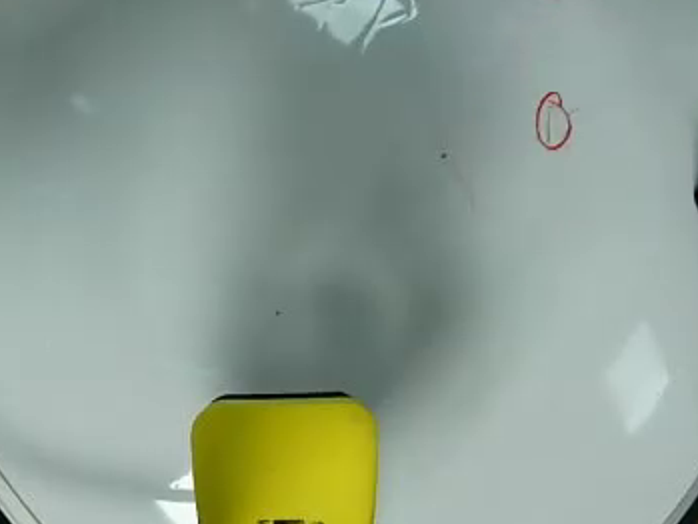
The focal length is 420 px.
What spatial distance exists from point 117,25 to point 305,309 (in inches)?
7.24

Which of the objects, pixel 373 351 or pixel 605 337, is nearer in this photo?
pixel 373 351

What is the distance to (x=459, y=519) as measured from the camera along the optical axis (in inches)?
6.61

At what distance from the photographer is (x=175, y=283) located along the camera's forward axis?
0.536ft

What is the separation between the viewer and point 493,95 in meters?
0.20

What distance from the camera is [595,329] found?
19.3 centimetres

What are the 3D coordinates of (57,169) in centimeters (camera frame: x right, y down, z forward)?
(-13.3, -5.2, 16.2)

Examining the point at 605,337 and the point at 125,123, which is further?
the point at 605,337

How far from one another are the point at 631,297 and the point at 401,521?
173 millimetres

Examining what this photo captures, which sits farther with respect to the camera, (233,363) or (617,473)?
(617,473)

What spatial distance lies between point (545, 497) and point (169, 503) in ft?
0.61

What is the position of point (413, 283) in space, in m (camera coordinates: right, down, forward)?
(0.027, 0.008, 0.179)

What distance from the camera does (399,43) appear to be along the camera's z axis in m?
0.20

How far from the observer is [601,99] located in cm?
21.7

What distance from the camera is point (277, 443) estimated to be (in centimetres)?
8.8

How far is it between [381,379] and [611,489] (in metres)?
0.16

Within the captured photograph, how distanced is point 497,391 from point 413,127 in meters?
0.13

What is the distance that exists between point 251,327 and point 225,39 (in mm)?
143

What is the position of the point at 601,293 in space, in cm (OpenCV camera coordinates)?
(13.5, 0.9, 19.6)

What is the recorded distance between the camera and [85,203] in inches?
6.39

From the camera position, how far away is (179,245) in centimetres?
16.6
